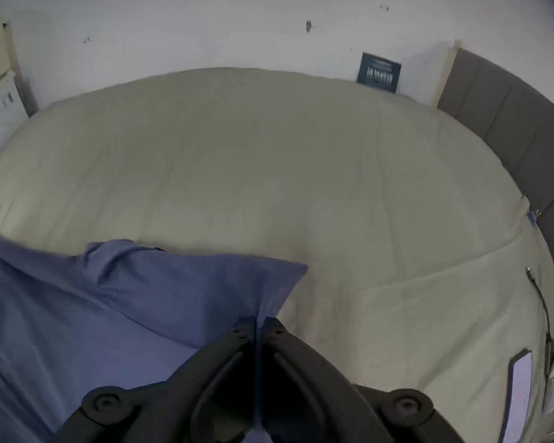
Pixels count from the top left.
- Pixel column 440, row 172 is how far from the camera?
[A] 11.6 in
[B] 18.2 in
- [A]
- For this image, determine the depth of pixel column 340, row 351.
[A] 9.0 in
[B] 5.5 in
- [B]
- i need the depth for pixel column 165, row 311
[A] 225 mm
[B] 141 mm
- [B]
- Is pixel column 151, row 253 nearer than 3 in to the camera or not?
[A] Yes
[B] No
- [B]
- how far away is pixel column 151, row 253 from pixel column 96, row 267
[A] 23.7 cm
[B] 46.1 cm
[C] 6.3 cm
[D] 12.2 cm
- [C]
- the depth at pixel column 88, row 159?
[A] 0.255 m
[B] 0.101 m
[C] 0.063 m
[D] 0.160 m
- [A]
